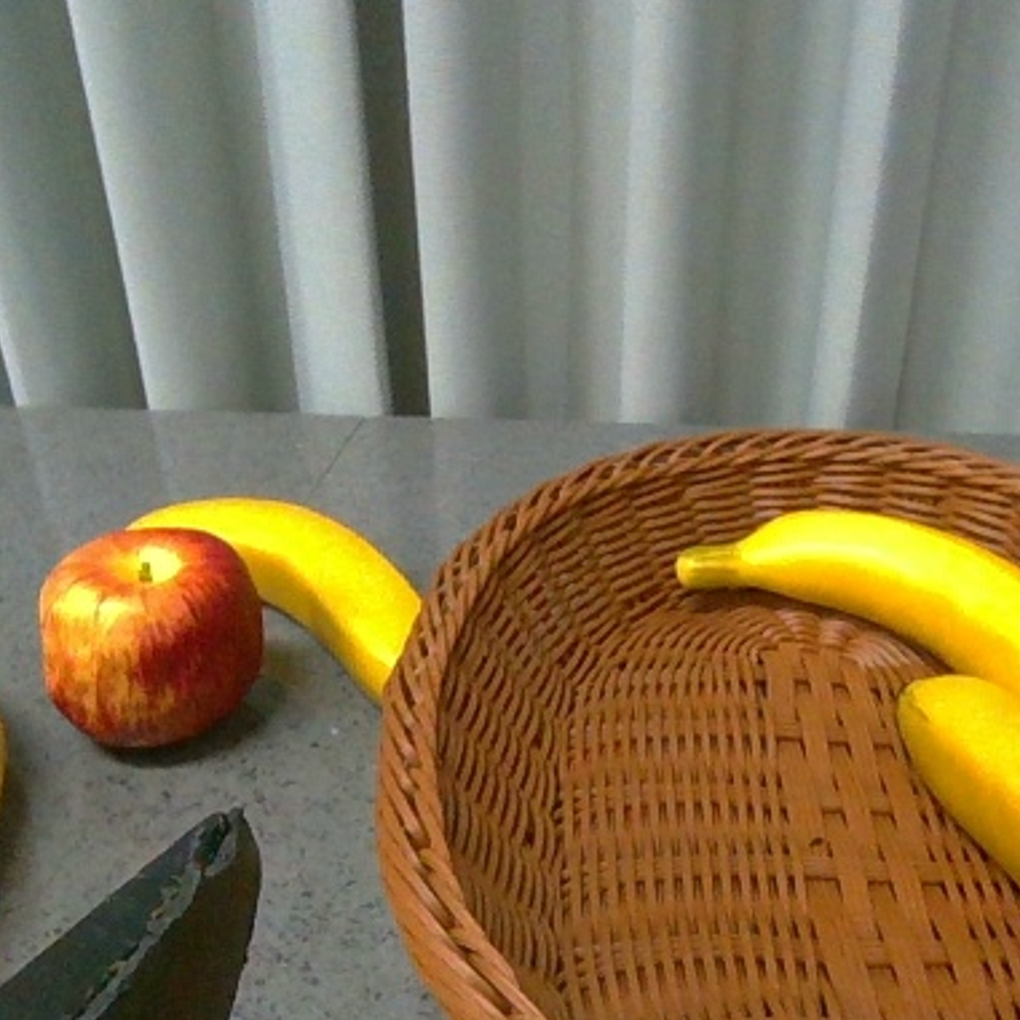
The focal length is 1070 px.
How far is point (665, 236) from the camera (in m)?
0.594
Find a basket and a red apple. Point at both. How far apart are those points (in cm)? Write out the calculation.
Basket: at (761, 994), depth ≈ 26.1 cm
Red apple: at (148, 614), depth ≈ 33.4 cm
Gap in the image plane ≈ 20.1 cm
Depth gap = 33.4 − 26.1 = 7.3 cm
Total distance = √(gap in the image plane² + depth gap²) = √(20.1² + 7.3²) = 21.4 cm
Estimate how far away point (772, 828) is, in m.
0.314
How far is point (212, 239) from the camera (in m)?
0.624
